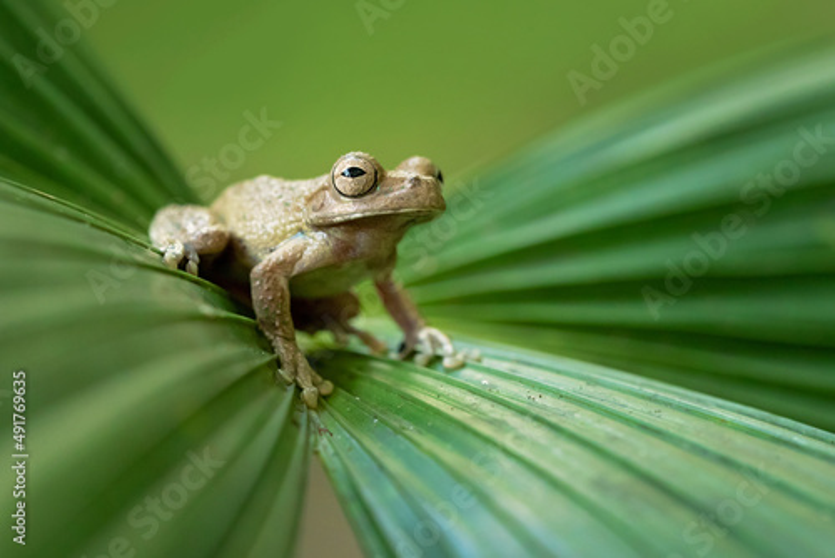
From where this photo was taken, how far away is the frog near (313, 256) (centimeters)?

Around 13.4 centimeters

